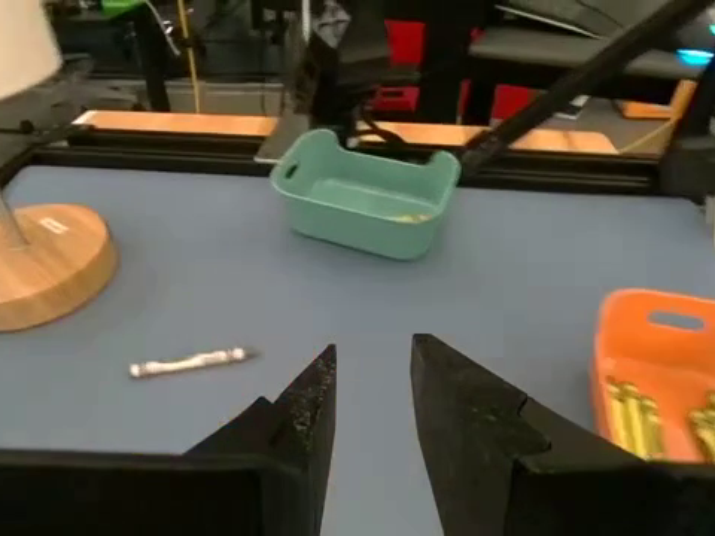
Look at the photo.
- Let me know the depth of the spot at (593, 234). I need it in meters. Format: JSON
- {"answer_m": 0.482}
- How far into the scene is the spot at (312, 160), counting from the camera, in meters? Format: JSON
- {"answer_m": 0.497}
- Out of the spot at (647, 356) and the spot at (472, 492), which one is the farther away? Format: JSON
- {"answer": "spot at (647, 356)"}
